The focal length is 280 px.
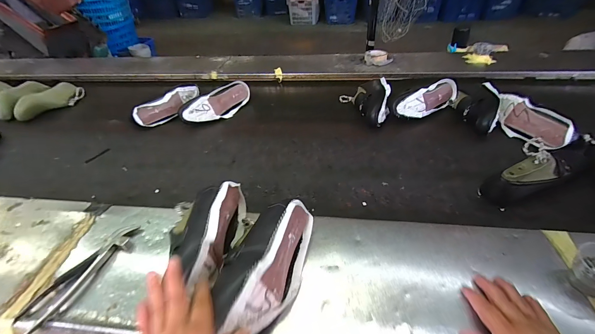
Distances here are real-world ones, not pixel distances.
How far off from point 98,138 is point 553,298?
3.581 ft

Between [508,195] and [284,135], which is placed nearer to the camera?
[508,195]

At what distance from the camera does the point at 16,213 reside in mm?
576

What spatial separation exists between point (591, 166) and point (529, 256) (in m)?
0.285

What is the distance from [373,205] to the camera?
58.9cm

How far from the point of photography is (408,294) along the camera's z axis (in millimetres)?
410

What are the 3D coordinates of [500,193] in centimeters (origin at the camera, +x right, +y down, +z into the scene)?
(39.3, 5.2, 54.7)

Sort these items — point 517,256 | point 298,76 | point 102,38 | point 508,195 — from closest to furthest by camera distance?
point 517,256, point 508,195, point 298,76, point 102,38

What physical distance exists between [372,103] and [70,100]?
3.632ft

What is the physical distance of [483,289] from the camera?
390 mm

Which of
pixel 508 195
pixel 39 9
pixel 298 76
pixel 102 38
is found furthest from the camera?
pixel 102 38

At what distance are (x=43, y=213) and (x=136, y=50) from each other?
2.272 metres

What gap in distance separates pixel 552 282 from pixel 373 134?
0.471 metres

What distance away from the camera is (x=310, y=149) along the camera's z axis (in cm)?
74.8

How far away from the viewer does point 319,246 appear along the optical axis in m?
0.478

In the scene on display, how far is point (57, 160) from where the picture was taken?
2.577ft

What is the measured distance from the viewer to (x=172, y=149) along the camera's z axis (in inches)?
31.16

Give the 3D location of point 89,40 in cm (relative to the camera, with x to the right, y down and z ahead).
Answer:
(-134.2, -81.5, 181.6)

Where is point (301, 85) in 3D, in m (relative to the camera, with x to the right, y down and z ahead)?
(0.015, -0.314, 1.089)

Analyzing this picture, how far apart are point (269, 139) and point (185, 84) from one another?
16.38 inches

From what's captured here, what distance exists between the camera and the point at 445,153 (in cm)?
70.6

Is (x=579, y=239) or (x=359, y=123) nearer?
(x=579, y=239)

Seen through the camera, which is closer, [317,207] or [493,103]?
[317,207]
